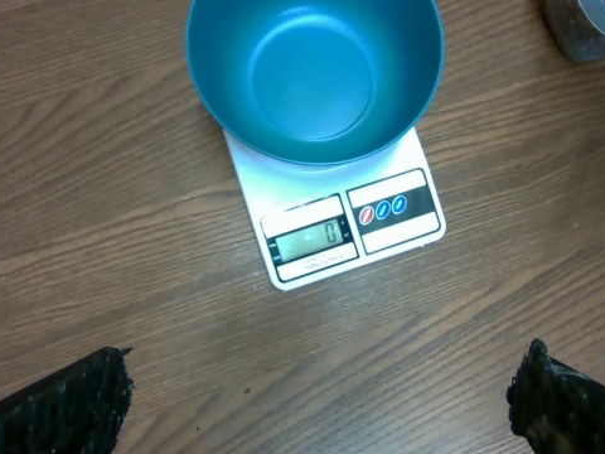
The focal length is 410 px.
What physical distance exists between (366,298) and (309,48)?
0.210m

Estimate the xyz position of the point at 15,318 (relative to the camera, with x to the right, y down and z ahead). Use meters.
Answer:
(-0.231, 0.074, 0.343)

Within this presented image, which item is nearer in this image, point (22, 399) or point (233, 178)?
point (22, 399)

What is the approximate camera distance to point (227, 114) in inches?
11.53

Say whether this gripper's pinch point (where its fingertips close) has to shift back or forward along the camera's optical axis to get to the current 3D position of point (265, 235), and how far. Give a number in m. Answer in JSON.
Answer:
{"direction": "forward", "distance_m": 0.237}

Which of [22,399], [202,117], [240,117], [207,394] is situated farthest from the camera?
[202,117]

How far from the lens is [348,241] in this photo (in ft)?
1.095

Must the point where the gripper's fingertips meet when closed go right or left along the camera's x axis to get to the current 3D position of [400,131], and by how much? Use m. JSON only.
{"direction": "right", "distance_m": 0.058}

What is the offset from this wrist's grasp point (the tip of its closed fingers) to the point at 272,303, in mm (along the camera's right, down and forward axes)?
(-29, 30, 249)

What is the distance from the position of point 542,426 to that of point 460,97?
33.7 centimetres

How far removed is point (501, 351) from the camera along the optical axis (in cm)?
33.9

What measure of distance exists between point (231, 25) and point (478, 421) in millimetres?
371

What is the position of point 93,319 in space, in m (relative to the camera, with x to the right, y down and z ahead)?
(-0.169, 0.076, 0.343)

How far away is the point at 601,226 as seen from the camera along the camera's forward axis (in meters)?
0.351

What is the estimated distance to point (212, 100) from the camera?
10.71 inches

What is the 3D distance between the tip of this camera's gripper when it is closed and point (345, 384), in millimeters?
261

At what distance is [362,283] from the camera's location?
346 millimetres

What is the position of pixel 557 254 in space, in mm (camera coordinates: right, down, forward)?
(227, 24, 349)

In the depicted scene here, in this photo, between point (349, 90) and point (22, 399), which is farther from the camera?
point (349, 90)

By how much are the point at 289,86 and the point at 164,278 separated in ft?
0.613

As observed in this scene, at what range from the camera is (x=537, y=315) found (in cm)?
34.2

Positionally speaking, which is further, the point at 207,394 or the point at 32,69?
the point at 32,69

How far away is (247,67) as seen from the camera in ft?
1.065

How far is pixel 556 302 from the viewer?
0.344 meters

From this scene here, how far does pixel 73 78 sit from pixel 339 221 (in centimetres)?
26.4

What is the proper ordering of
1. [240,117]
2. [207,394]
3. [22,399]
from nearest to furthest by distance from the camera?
1. [22,399]
2. [240,117]
3. [207,394]

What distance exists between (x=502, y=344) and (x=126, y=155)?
0.361 m
